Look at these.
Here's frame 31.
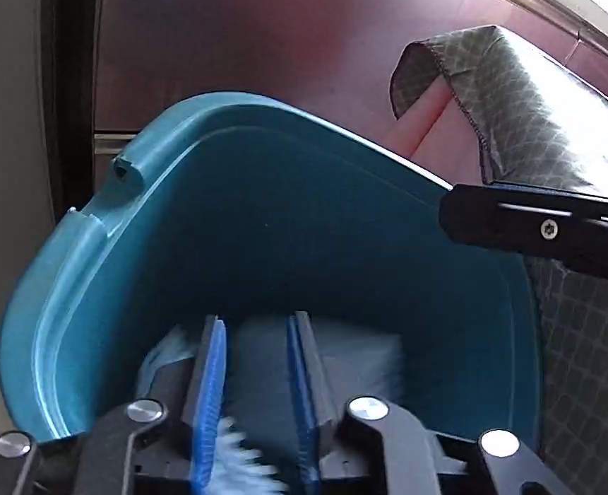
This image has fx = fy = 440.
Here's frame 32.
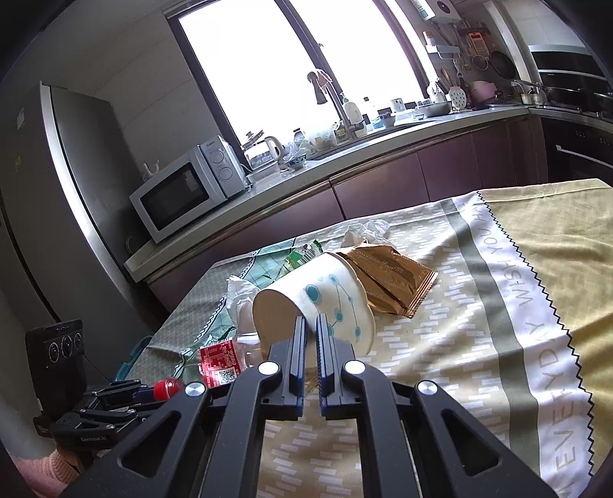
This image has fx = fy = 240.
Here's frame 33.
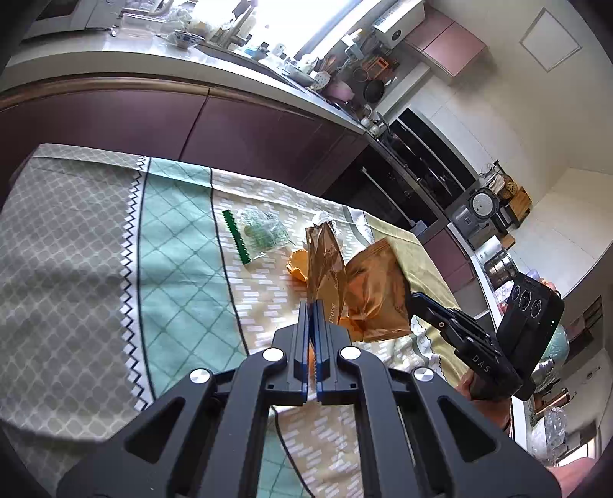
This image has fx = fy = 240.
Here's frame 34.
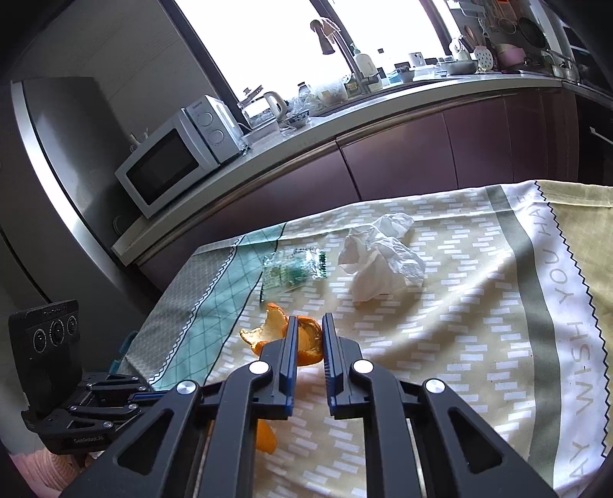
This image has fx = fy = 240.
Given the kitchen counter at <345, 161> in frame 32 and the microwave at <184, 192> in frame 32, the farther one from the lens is the microwave.
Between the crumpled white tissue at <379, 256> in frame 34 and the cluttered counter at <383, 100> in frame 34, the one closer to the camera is the crumpled white tissue.
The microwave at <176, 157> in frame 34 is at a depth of 63.5 centimeters.
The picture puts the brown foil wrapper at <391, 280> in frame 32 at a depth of 22.5 centimeters.
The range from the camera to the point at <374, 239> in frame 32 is 28.4 centimeters.
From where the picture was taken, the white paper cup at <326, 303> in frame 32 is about 13.5 centimeters away.
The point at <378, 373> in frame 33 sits 6.8 centimeters from the camera.
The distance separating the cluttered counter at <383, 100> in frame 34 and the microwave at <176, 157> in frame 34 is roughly 65.6 centimeters.
